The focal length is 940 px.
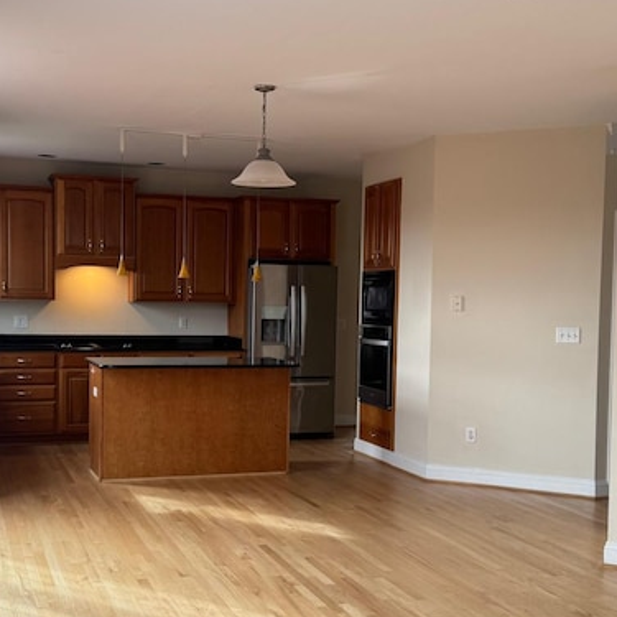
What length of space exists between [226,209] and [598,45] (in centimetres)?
504

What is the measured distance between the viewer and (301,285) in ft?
28.5

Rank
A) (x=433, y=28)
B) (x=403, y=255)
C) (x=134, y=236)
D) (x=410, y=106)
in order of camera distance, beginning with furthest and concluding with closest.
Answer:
(x=134, y=236), (x=403, y=255), (x=410, y=106), (x=433, y=28)

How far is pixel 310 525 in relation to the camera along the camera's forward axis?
17.8 feet

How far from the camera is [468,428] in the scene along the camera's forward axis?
22.4 ft

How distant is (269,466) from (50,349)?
8.04ft

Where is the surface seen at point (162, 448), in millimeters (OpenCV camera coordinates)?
(-1045, 998, 6655)

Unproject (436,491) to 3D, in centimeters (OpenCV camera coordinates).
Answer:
(89, 126, 651)

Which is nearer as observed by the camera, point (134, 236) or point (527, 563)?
point (527, 563)

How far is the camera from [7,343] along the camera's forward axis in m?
8.42

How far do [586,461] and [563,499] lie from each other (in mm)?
323

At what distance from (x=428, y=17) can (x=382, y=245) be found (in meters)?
3.73

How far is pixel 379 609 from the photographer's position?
3.97 meters

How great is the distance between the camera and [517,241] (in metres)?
6.66

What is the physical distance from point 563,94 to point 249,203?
12.8 ft

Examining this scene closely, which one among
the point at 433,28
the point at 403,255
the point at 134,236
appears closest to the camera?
the point at 433,28

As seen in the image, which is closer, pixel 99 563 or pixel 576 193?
pixel 99 563

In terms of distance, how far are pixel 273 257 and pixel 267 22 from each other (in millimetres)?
4811

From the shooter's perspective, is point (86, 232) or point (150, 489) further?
point (86, 232)

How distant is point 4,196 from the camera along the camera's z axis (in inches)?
322

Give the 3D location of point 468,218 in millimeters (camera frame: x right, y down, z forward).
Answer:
(1136, -642, 6799)

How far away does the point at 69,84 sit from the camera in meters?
5.38

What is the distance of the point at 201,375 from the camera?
677 cm
